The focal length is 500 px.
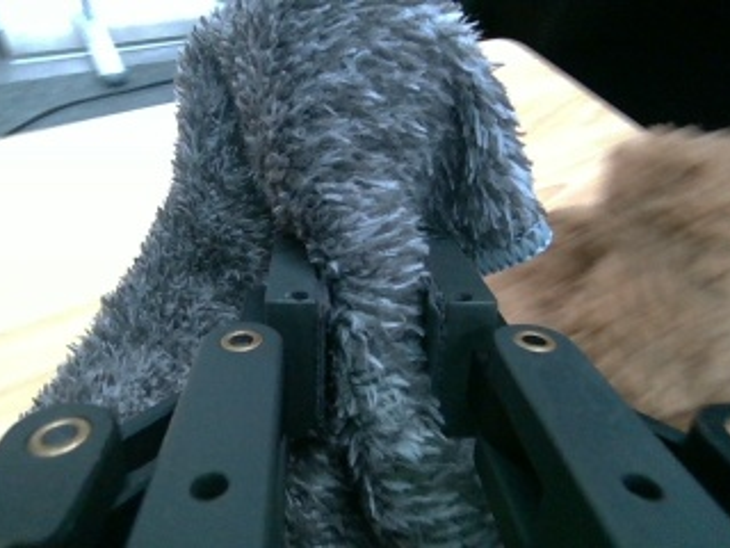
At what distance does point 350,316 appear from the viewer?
8.9 cm

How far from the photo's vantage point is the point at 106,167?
341 millimetres

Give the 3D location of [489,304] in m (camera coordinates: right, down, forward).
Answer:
(0.020, 0.005, 0.082)

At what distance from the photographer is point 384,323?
0.089 meters

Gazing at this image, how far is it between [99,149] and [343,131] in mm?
329

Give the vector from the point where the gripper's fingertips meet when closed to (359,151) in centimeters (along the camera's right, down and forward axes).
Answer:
(0.2, -1.8, -1.4)

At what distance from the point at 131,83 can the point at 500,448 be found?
163.3 cm

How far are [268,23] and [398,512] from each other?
0.094 m

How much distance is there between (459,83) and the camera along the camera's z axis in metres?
0.096

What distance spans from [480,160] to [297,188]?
37 millimetres

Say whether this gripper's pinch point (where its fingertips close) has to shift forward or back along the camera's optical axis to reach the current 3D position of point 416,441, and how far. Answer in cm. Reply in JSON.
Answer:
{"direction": "back", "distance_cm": 2.4}

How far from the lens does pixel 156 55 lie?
1543 millimetres

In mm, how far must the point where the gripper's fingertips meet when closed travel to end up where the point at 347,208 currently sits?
18

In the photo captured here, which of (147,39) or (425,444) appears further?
(147,39)

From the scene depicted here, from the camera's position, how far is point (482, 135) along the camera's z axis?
0.098 metres

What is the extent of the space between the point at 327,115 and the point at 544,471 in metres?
0.069

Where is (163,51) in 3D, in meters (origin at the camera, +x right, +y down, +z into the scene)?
(-0.663, -0.730, 1.573)

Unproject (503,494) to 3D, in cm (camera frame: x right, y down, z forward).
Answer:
(1.9, 3.0, 7.0)

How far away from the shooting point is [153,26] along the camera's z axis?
1.624m

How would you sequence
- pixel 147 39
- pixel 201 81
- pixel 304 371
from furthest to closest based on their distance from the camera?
pixel 147 39
pixel 201 81
pixel 304 371

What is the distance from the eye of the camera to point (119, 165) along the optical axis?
1.131 ft

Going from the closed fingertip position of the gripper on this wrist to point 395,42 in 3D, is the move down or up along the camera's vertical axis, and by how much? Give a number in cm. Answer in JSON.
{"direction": "up", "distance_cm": 3.9}

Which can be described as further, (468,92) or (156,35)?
(156,35)

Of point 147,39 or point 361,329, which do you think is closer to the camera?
point 361,329

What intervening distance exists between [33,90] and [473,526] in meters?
1.630

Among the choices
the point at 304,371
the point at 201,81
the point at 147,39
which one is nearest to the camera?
the point at 304,371

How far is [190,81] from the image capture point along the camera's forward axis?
0.106 metres
